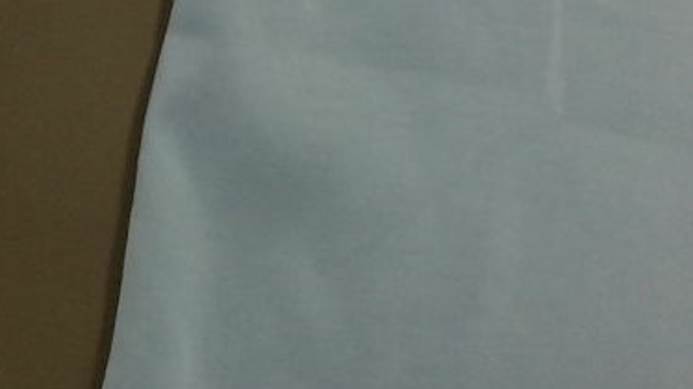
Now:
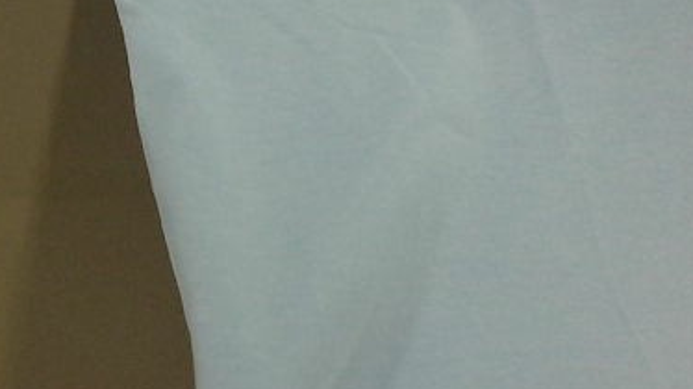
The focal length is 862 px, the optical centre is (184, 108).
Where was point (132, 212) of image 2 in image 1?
out of view
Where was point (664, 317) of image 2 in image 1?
out of view
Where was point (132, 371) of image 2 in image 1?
out of view
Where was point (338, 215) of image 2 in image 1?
out of view
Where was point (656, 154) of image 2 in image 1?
out of view
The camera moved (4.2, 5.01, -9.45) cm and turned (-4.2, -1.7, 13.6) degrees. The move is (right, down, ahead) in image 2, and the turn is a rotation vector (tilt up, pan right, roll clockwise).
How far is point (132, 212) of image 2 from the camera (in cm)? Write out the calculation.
Same point in image 1: out of view, so can't triangulate
Depth by eye ≈ 27.6 cm
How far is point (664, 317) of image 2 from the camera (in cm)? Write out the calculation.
Same point in image 1: out of view, so can't triangulate
Depth by eye ≈ 28.6 cm
